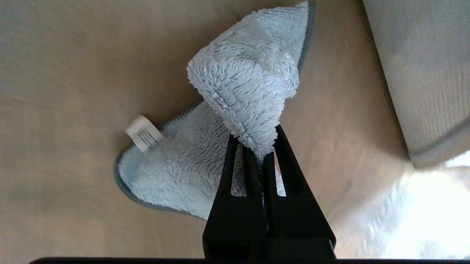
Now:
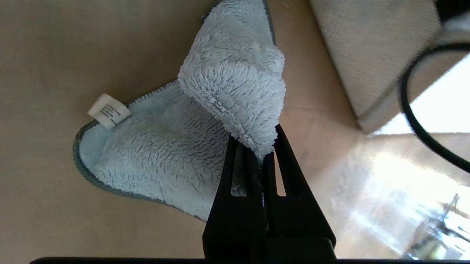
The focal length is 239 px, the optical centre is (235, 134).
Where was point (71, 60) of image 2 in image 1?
[154, 101]
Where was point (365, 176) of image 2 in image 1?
[408, 207]
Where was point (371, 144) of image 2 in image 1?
[418, 175]
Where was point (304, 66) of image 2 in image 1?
[358, 100]
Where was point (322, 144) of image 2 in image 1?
[367, 174]
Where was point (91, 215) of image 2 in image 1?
[151, 236]
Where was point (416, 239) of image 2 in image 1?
out of view
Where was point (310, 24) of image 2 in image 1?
[368, 59]
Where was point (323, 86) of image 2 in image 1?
[374, 118]
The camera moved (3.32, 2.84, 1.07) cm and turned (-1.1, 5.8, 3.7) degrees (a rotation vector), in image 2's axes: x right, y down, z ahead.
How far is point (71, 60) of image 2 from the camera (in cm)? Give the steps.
In image 1: (154, 101)
Lens distortion: small
With the camera's turn undone = (154, 101) rotated by (1.1, -5.8, -3.7) degrees = (123, 101)
Parallax in x = 123 - 71 = 52 px
Pixels from centre = 123 - 235 = -112 px
Depth = (focal length × move right - pixels from centre × move ahead) / parallax = (239 × 3.32 - (-112) × 1.07) / 52 = (793.48 - (-119.84)) / 52 = 913.32 / 52 = 17.6 cm
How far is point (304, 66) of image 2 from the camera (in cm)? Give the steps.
In image 1: (358, 100)
Lens distortion: small
With the camera's turn undone = (358, 100) rotated by (1.1, -5.8, -3.7) degrees = (327, 90)
Parallax in y = 90 - 66 = 24 px
Pixels from centre = 90 - 134 = -44 px
Depth = (focal length × move down - pixels from centre × move ahead) / parallax = (239 × 2.84 - (-44) × 1.07) / 24 = (678.76 - (-47.08)) / 24 = 725.84 / 24 = 30.2 cm
